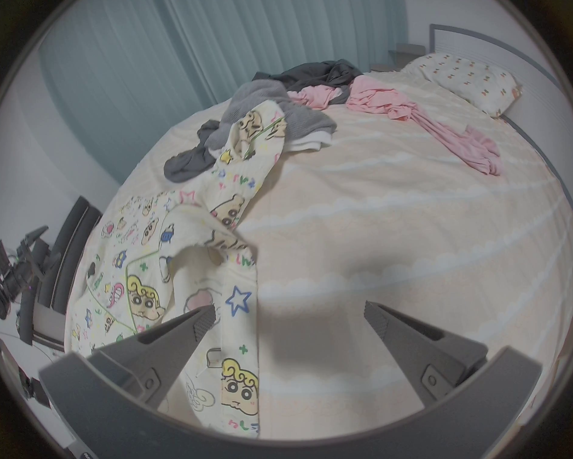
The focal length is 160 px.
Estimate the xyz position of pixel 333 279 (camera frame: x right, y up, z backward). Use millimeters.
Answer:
(38, -41, -123)

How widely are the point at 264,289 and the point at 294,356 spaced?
60 millimetres

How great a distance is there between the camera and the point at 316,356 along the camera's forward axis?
0.10 meters

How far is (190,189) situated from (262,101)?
0.610ft

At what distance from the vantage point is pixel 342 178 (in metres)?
0.18

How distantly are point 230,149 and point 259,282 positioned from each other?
17.1 cm

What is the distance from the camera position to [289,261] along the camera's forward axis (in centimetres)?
14.1

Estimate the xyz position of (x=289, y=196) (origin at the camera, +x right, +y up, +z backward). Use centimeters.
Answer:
(0.3, 3.9, -18.2)

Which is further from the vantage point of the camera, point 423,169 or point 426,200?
point 423,169

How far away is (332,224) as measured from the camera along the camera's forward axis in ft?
0.49

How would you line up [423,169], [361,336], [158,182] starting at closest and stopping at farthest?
[361,336]
[423,169]
[158,182]

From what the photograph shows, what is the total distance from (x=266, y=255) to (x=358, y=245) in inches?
3.42

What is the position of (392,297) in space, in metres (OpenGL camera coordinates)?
(0.084, -0.054, -0.103)

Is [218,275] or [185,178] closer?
[218,275]

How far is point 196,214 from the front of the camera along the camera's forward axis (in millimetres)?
137

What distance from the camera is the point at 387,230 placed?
133mm

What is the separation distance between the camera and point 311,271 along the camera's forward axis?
13.1cm

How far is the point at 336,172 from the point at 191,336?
21.0 centimetres

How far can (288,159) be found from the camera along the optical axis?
22.3 cm

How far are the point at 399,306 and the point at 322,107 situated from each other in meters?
0.43

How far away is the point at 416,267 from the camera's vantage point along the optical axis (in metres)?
0.11

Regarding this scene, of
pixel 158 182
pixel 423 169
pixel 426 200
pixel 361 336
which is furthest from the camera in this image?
pixel 158 182
